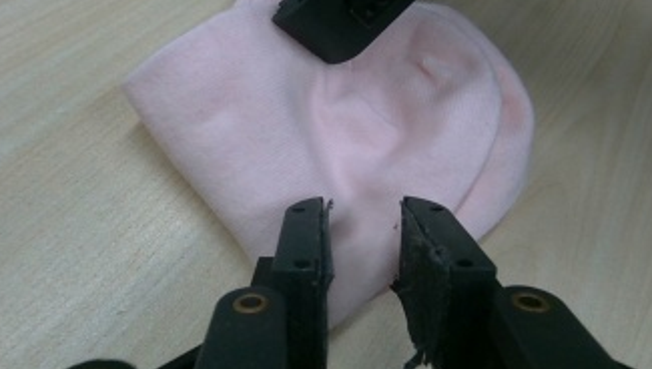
Q1. depth of pixel [352, 337]
A1. 112 mm.

Q2. depth of the soft pink knit cloth near [346, 113]
A2. 111 mm.

Q3. depth of pixel [492, 173]
A3. 116 mm.

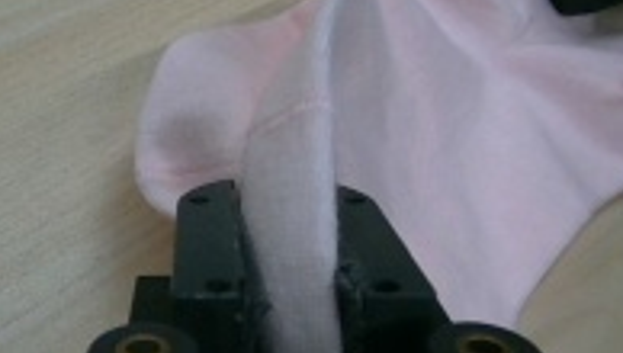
Q4. depth of the sock near [480, 107]
A4. 183 mm.

Q5. depth of pixel [457, 216]
A5. 159 mm.

Q6. depth of pixel [59, 248]
A6. 121 mm.

